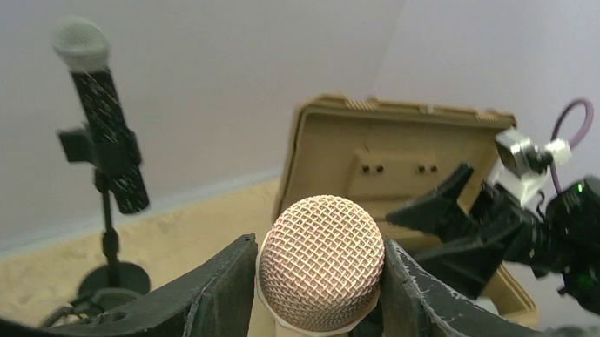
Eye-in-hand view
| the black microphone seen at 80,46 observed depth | 378mm. |
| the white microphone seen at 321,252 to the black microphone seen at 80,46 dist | 399mm. |
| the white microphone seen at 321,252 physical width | 47mm. |
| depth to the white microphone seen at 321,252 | 120mm. |
